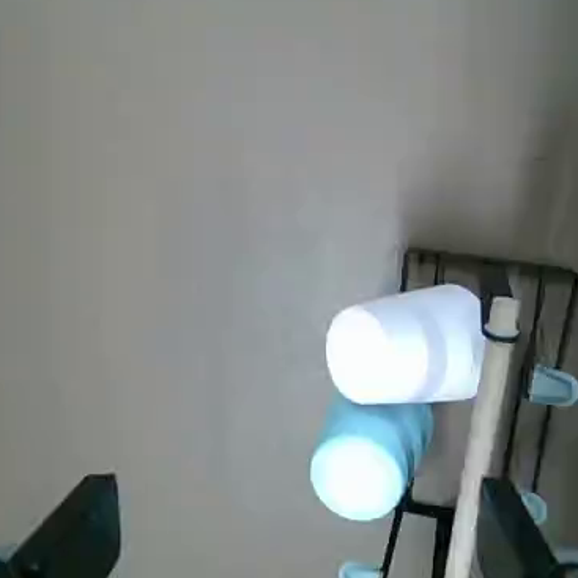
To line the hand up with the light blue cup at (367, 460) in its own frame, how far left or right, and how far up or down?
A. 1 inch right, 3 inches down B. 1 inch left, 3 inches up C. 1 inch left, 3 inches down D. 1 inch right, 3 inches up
A
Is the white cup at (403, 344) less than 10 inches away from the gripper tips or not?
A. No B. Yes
B
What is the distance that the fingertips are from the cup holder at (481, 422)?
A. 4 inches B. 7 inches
B
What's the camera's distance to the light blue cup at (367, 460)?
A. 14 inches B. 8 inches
A
